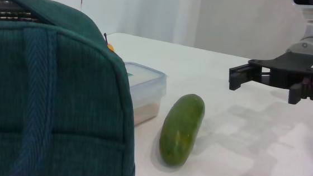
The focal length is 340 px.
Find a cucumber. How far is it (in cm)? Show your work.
Position in the image: (181, 136)
Endpoints: (163, 123), (196, 135)
Size in the image = √((196 - 163)² + (135 - 123)²) = 35 px
Real size ≈ 4.4 cm
Distance from the camera = focal length × real size / size in the image = 340 × 4.4 / 35 = 42.7 cm
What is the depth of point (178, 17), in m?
1.462
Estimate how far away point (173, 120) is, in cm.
43.2
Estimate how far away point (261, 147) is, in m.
0.472
